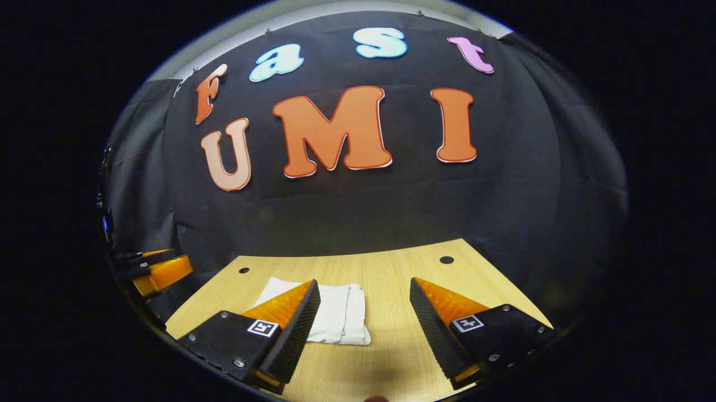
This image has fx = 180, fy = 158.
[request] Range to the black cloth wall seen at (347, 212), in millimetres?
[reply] Around 616 mm.
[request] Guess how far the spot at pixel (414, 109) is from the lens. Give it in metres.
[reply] Looks like 0.459 m.
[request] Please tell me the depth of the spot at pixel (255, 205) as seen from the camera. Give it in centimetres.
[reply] It's roughly 59.6 cm from the lens.
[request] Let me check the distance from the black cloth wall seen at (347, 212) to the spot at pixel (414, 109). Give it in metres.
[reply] Close to 0.449 m.
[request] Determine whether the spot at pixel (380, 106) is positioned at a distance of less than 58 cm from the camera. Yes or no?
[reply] Yes.
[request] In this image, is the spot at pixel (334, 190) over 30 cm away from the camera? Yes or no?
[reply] Yes.
